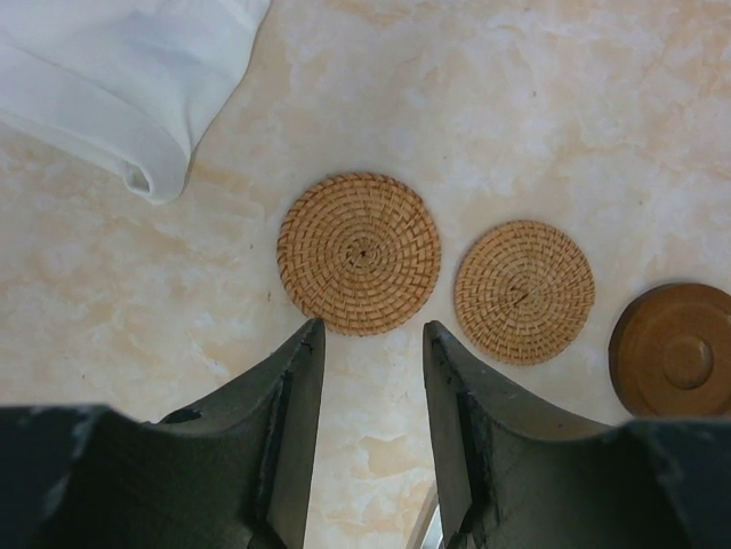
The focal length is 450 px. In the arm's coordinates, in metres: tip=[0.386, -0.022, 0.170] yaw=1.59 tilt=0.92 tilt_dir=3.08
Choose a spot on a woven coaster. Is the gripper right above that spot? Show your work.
Woven coaster: at (358, 253)
Going straight down, the gripper lands at: (355, 314)
Gap right in the picture: about 0.002 m
Gap up in the picture: about 0.040 m
Picture right, in the arm's axes = (cos(yaw), sin(yaw)) = (cos(1.59), sin(1.59)) = (-0.019, 1.000)
Picture up, in the arm's axes = (-sin(yaw), cos(yaw)) = (-1.000, -0.019)
Move = gap right * picture right + gap up * picture up = 0.002 * (-0.019, 1.000) + 0.040 * (-1.000, -0.019) = (-0.040, 0.001) m
Goal = tip + move = (0.386, -0.022) + (-0.040, 0.001) = (0.346, -0.021) m
Distance to move = sqrt((-0.040)^2 + 0.001^2) = 0.040 m
Lined up (within 0.02 m)? 0.040 >= 0.02, so no
